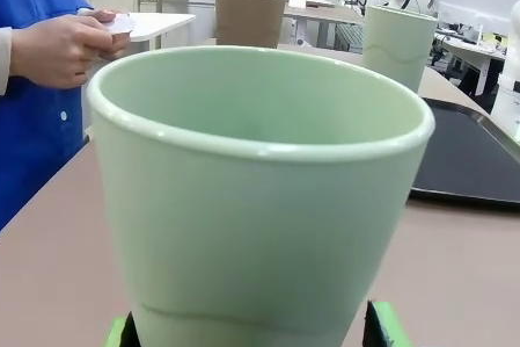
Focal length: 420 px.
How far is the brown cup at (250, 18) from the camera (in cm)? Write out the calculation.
Real size: about 7.8 cm
Endpoints: (215, 16), (281, 20)
Size in pixels = sqrt((281 - 215)^2 + (20 - 16)^2) = 66 px
Distance from the camera = focal length * real size / size in pixels = 420 * 7.8 / 66 = 49.6 cm
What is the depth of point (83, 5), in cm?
56.1
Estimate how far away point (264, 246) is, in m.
0.08
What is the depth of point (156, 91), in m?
0.12
